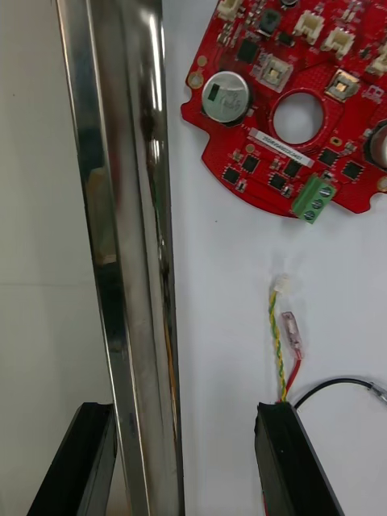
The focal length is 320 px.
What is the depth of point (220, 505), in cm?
18.5
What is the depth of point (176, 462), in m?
0.17
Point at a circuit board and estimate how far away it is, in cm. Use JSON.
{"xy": [237, 83], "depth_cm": 10.5}
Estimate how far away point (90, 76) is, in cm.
10.5
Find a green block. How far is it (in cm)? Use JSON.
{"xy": [316, 194], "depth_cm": 12.5}
